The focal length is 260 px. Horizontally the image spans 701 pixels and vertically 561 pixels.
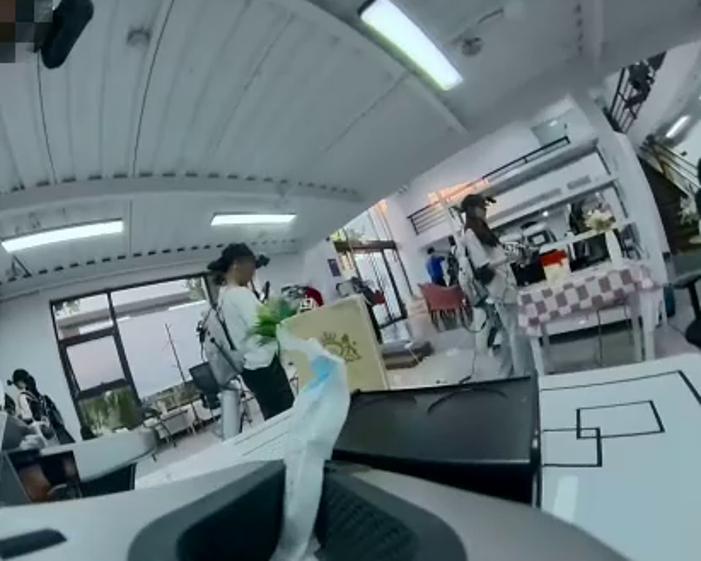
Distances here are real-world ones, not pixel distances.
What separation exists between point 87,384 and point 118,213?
269.6 centimetres

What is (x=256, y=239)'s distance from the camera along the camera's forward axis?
4641 millimetres

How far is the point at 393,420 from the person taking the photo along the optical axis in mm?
253

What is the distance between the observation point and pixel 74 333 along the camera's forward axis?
2.492 metres

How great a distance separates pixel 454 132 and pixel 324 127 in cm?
191.4

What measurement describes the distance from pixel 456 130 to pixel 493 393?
380.6 centimetres

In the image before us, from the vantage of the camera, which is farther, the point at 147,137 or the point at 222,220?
the point at 222,220

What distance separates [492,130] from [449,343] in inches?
122.22

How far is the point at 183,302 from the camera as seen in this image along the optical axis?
12.546ft

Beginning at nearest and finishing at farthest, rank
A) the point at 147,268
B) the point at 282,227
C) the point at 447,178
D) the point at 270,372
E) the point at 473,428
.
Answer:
the point at 473,428, the point at 270,372, the point at 147,268, the point at 282,227, the point at 447,178

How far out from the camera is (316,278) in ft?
17.472

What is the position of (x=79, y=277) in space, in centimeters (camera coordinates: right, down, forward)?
(-398.2, -26.6, 259.2)

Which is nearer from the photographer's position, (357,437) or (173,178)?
(357,437)

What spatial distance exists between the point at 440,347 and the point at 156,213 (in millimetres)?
4495

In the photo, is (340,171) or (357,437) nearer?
(357,437)

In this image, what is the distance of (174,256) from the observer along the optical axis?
370.9 cm

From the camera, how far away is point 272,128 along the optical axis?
2355 mm

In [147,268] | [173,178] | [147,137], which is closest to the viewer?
[147,137]

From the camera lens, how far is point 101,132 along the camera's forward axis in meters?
1.341

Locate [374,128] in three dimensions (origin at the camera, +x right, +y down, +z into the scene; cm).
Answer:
(32.4, -178.9, 295.1)

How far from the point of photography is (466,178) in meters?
6.716

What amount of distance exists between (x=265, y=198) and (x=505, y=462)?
3.832 meters

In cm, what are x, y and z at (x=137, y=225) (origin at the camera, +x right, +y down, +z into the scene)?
(-267.6, -83.5, 264.7)
